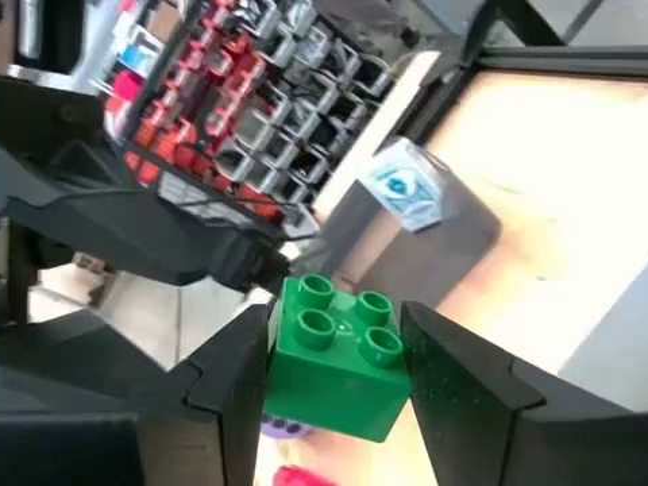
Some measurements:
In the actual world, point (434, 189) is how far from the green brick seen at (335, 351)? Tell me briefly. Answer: Looks like 36 centimeters.
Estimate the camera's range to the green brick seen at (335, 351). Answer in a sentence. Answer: The green brick seen at (335, 351) sits about 10 centimeters away.
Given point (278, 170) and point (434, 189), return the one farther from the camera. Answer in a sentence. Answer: Point (278, 170) is the farther one.
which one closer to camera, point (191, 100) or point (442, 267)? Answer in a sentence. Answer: Point (442, 267) is nearer the lens.
